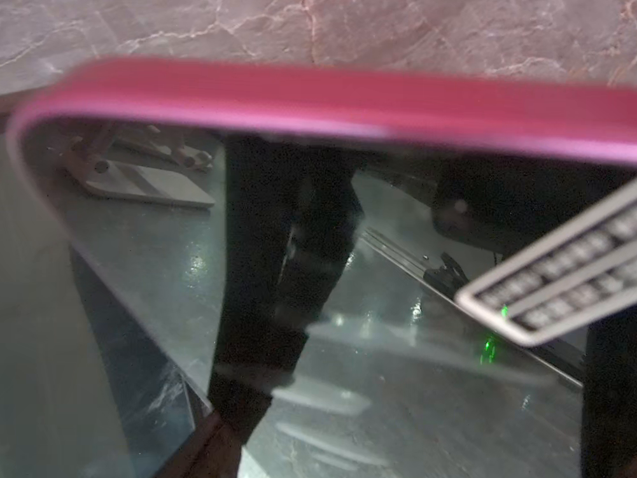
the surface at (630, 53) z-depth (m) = 0.159
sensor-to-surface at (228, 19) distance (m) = 0.158
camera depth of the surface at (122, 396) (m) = 0.158
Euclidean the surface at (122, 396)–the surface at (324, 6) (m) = 0.143
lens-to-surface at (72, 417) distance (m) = 0.160
